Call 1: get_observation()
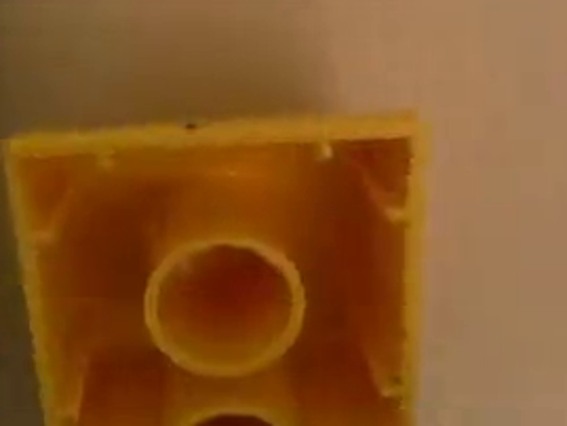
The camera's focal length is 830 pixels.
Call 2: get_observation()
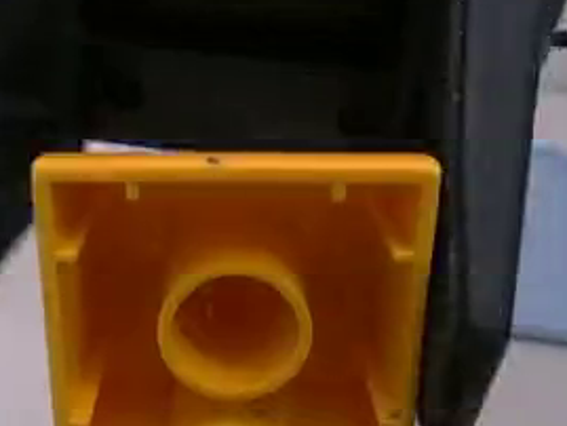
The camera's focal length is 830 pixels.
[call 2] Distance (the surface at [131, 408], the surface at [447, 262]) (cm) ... 3.4
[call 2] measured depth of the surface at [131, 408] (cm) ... 8.1
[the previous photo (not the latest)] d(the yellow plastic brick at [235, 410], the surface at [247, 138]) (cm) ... 2.5
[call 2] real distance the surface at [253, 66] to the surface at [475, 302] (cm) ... 7.6
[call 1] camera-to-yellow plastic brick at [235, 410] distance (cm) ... 7.4
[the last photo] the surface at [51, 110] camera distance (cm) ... 11.6
